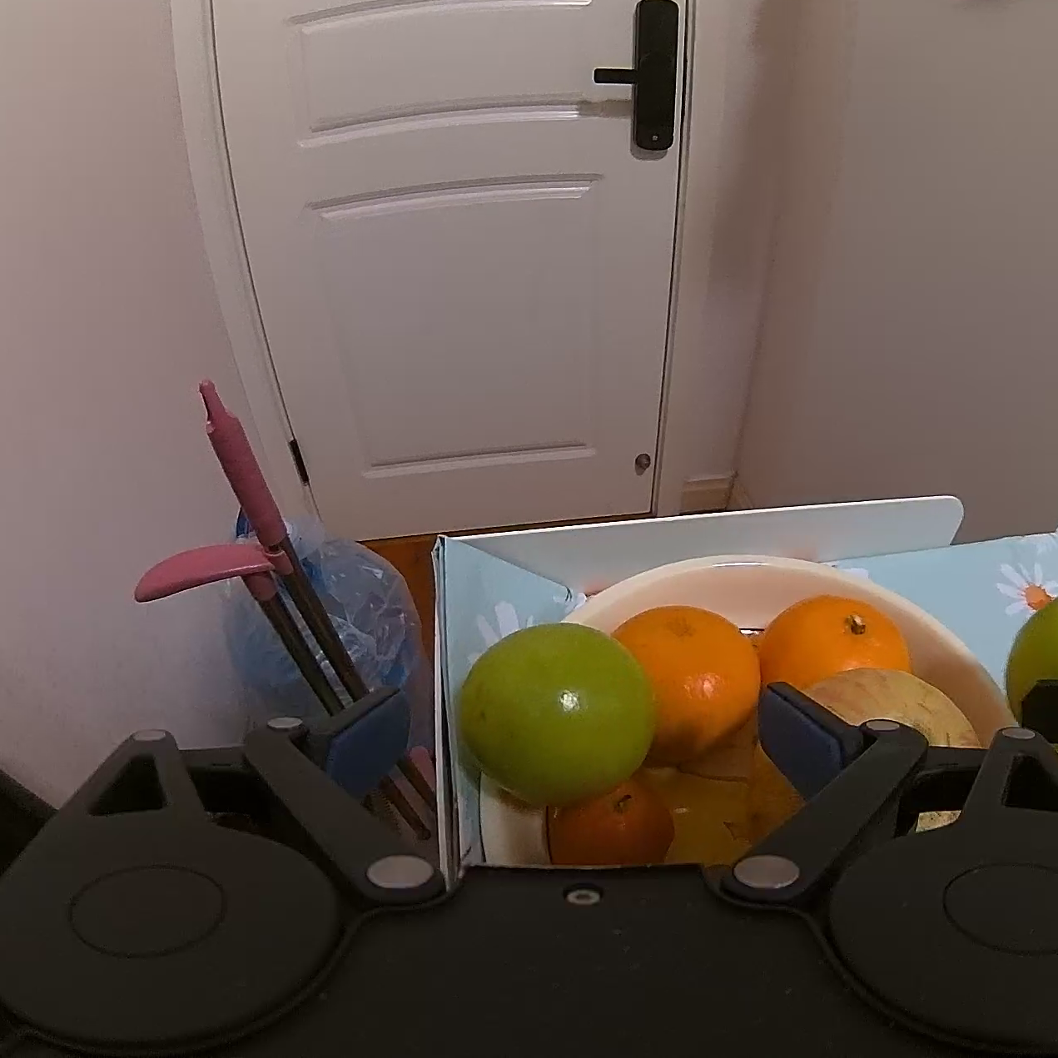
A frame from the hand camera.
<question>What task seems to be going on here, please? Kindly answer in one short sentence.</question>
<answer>The gripper seems to be picking up or placing fruit.</answer>
<question>Along the viewing direction, how far away is the green fruit located at [557, 713]? A rough figure will do.</question>
<answer>Maybe 15 centimetres.</answer>
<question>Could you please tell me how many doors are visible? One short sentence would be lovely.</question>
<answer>There is one door visible.</answer>
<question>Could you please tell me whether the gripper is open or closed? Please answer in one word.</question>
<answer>Open</answer>
<question>To pick up the green fruit located at [557, 713], how wide is it across? A rough figure will do.</question>
<answer>That'd be about 5 centimetres.</answer>
